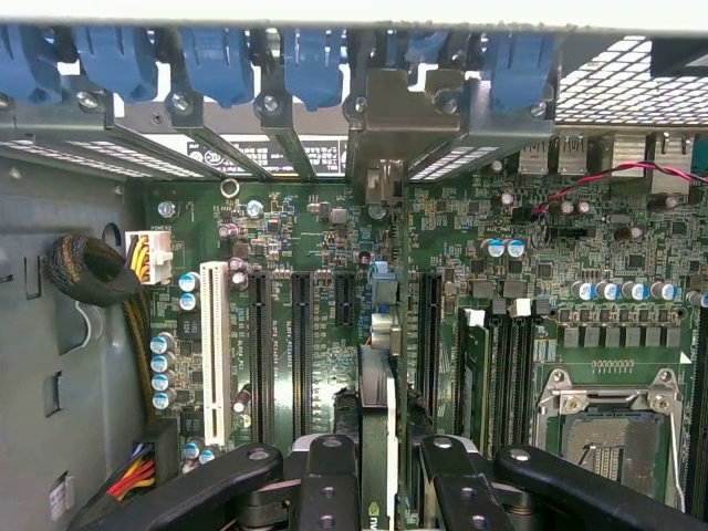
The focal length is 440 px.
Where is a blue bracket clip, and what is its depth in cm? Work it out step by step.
Pixel: (310, 55)
Edges: (284, 69), (340, 69)
Apparent size = 340 - 284 = 56 px
Actual size ~ 1.1 cm
Depth = focal length * actual size / apparent size = 440 * 1.1 / 56 = 8.6 cm
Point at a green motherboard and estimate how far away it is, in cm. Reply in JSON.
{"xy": [321, 365], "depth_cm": 21.5}
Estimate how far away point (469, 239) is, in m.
0.211
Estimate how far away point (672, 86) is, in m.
0.125
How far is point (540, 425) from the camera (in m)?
0.219
